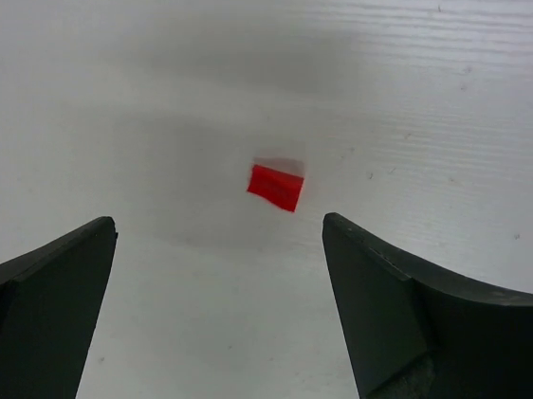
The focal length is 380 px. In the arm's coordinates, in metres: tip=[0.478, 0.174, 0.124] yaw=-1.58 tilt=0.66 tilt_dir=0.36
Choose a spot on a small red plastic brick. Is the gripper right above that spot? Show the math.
Small red plastic brick: pixel (272, 185)
Spot straight below the gripper: (261, 170)
Error right in the picture ~ 0.008 m
Error up in the picture ~ -0.007 m
Picture right, in the arm's axes = (cos(yaw), sin(yaw)) = (cos(-1.58), sin(-1.58)) = (-0.009, -1.000)
Picture up, in the arm's axes = (-sin(yaw), cos(yaw)) = (1.000, -0.009)
Move = error right * picture right + error up * picture up = 0.008 * (-0.009, -1.000) + (-0.007) * (1.000, -0.009) = (-0.007, -0.008) m
Goal = tip + move = (0.478, 0.174) + (-0.007, -0.008) = (0.471, 0.166) m
Length of the move = sqrt((-0.007)**2 + (-0.008)**2) = 0.011 m
Lined up (within 0.02 m)? 0.011 < 0.02, so yes
